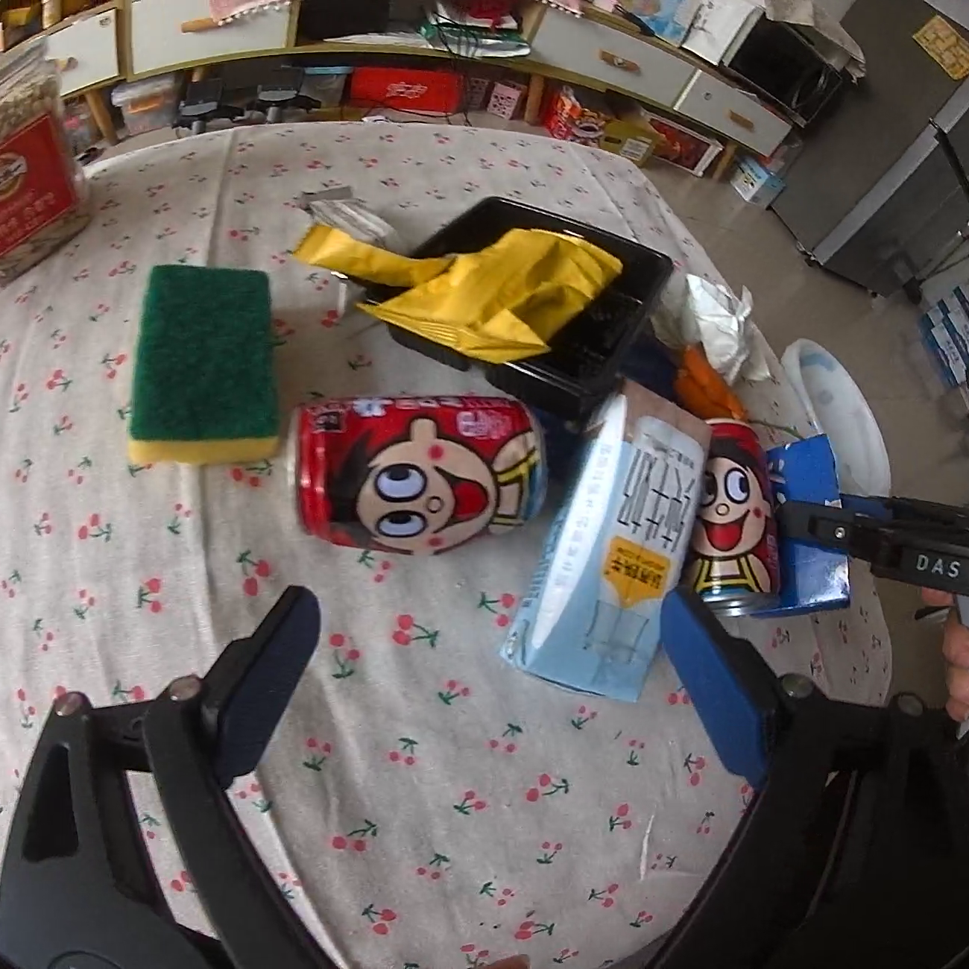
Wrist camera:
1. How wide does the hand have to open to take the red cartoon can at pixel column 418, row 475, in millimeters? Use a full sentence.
The width of the red cartoon can at pixel column 418, row 475 is 55 mm.
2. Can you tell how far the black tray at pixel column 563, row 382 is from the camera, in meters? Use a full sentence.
The distance from the camera to the black tray at pixel column 563, row 382 is 0.164 m.
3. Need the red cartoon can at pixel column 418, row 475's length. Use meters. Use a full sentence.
The overall length of the red cartoon can at pixel column 418, row 475 works out to 0.084 m.
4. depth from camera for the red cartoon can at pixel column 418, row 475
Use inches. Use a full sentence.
The estimated depth of the red cartoon can at pixel column 418, row 475 from the camera is 5.8 in.
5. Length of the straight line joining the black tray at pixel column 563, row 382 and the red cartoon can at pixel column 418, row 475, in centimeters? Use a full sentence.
Between the black tray at pixel column 563, row 382 and the red cartoon can at pixel column 418, row 475, the distance is 6.3 cm.
